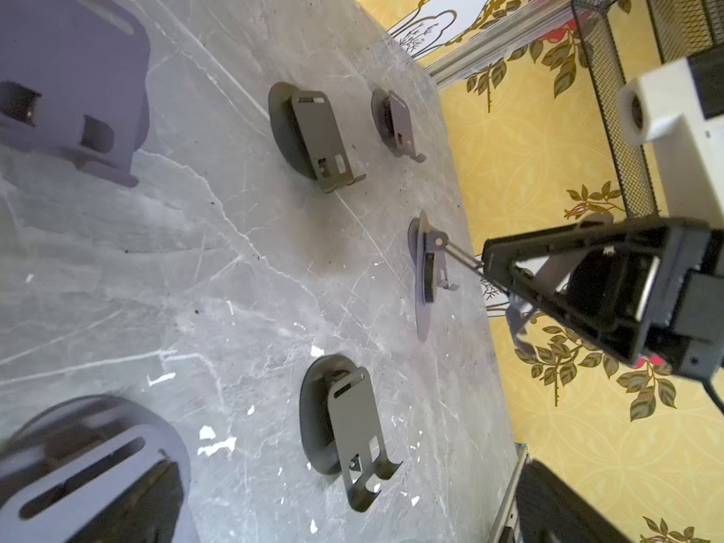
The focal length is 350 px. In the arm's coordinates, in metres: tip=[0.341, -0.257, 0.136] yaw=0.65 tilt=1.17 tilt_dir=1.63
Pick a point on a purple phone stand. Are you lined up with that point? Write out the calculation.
Purple phone stand: at (42, 52)
Going straight down, the gripper lands at: (138, 465)
Offset right in the picture ≈ -0.083 m
Offset up in the picture ≈ 0.149 m
Picture right, in the arm's axes = (cos(yaw), sin(yaw)) = (cos(0.65), sin(0.65)) = (0.796, 0.605)
Picture up, in the arm's axes = (-sin(yaw), cos(yaw)) = (-0.605, 0.796)
Move = offset right · picture right + offset up · picture up = -0.083 · (0.796, 0.605) + 0.149 · (-0.605, 0.796) = (-0.156, 0.068) m
Target = tip + move = (0.341, -0.257) + (-0.156, 0.068) = (0.185, -0.189) m
Length of the move = √((-0.156)² + 0.068²) = 0.170 m
Lined up (within 0.02 m)? 0.170 ≥ 0.02, so no
